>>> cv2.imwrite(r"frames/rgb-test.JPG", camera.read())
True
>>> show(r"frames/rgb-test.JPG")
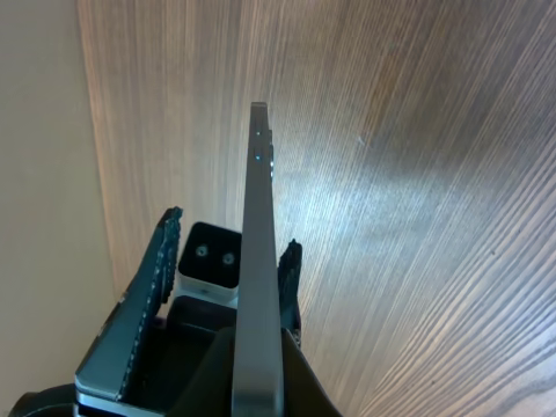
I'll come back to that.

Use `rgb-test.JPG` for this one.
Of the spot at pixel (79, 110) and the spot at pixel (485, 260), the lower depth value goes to the spot at pixel (485, 260).
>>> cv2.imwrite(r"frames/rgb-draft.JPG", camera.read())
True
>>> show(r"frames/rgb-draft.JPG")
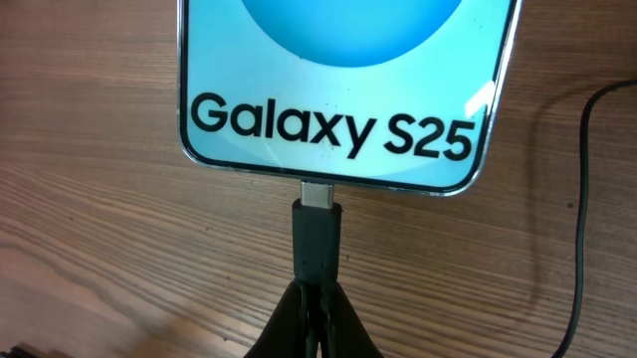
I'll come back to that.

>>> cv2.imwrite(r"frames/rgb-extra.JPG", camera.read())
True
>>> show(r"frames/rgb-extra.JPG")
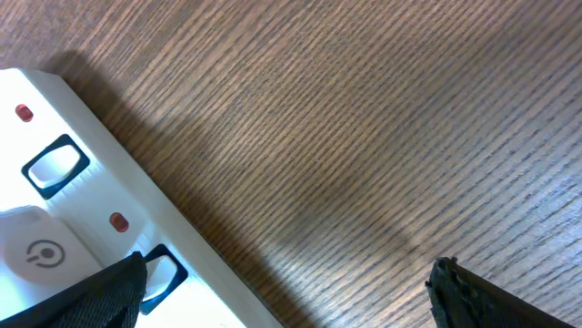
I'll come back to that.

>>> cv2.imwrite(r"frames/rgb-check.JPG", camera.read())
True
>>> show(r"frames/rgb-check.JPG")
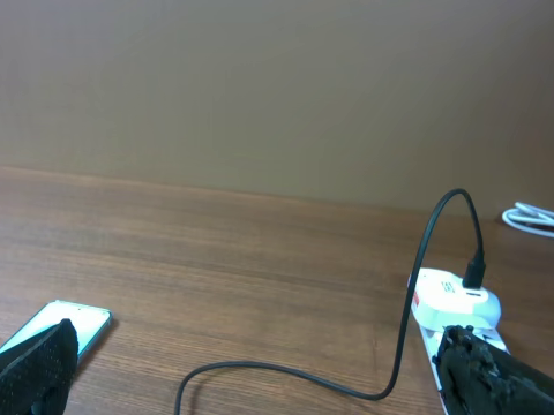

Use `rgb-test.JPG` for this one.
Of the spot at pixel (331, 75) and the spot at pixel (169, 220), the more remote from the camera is the spot at pixel (331, 75).
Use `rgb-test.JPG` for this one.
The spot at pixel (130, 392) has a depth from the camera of 16 cm.
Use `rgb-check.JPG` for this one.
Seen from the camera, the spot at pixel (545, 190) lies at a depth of 61 cm.
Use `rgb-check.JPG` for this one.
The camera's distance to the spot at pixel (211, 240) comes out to 50 cm.
